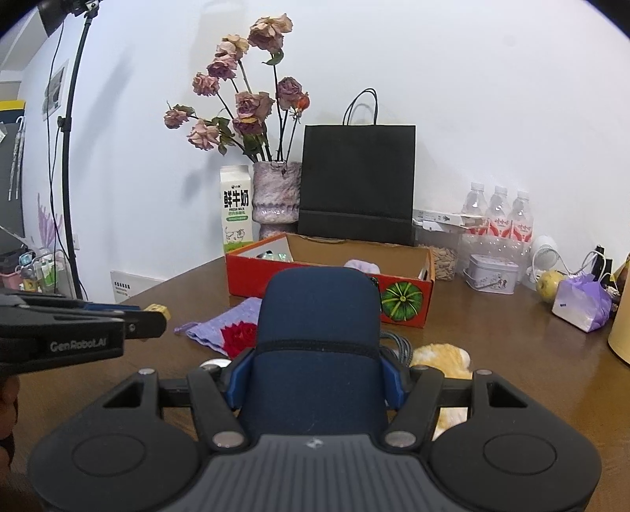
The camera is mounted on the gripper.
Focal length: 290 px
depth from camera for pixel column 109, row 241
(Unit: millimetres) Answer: 1080
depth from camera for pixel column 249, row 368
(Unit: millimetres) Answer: 121
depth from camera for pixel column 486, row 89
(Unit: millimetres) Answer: 512
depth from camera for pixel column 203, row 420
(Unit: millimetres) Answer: 63
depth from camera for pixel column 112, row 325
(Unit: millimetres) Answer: 115
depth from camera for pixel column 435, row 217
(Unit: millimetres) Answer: 562
